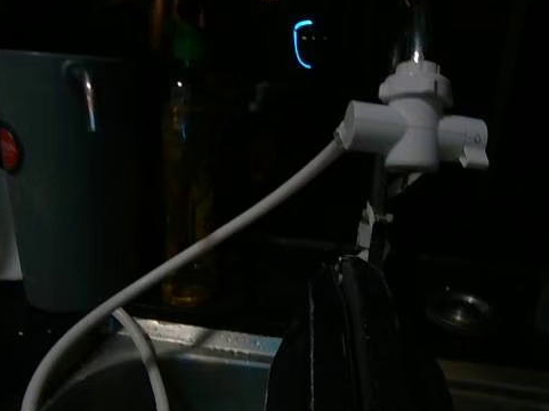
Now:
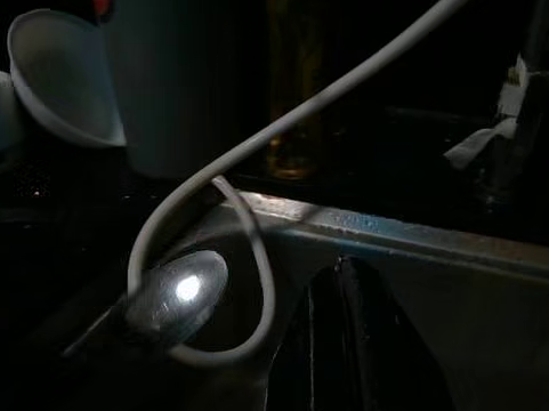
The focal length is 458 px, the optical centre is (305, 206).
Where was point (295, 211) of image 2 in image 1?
[189, 336]
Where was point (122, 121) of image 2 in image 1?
[20, 257]
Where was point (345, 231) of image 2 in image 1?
[236, 351]
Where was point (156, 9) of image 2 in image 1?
[65, 165]
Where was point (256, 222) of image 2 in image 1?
[152, 348]
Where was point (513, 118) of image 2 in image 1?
[366, 250]
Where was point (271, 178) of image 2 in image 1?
[167, 306]
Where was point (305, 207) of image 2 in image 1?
[199, 331]
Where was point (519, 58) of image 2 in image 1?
[368, 204]
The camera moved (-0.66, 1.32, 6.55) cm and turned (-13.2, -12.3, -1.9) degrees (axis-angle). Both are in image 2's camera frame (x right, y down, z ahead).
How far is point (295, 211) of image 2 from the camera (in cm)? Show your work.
In image 1: (189, 336)
Lens distortion: small
With the camera's turn undone = (189, 336) rotated by (13.2, 12.3, 1.9) degrees = (290, 223)
Shift in y = 223 − 211 = 12 px
Pixels from centre = 223 − 206 = 17 px
Depth = (focal length × move down − pixels from centre × move ahead) / shift = (458 × 1.32 − 17 × 6.55) / 12 = (604.56 − 111.35) / 12 = 493.21 / 12 = 41.1 cm
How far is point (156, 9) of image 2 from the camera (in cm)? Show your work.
In image 1: (65, 165)
Lens distortion: small
With the camera's turn undone = (65, 165) rotated by (13.2, 12.3, 1.9) degrees = (174, 56)
Shift in y = 56 − 9 = 47 px
Pixels from centre = 56 − 206 = -150 px
Depth = (focal length × move down − pixels from centre × move ahead) / shift = (458 × 1.32 − (-150) × 6.55) / 47 = (604.56 − (-982.5)) / 47 = 1587.06 / 47 = 33.8 cm
